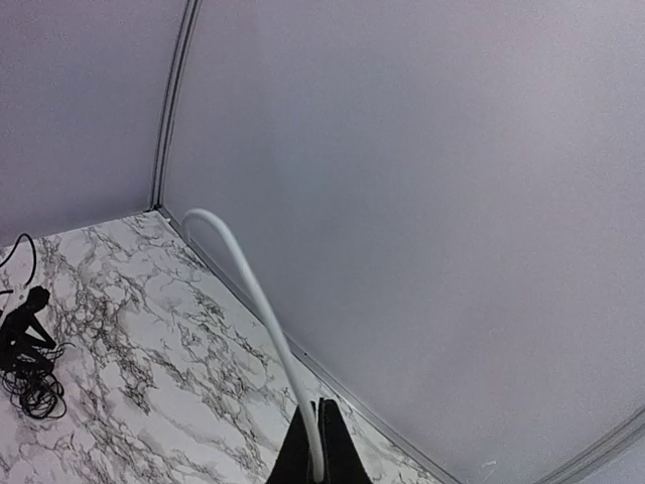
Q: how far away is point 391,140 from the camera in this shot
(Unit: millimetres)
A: 502 millimetres
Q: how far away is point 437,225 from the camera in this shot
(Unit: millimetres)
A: 484 millimetres
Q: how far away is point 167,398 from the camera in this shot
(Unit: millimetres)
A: 517 millimetres
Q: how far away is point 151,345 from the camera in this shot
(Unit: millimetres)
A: 594 millimetres
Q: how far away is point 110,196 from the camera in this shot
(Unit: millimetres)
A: 878 millimetres
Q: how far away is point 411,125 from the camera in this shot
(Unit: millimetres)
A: 475 millimetres
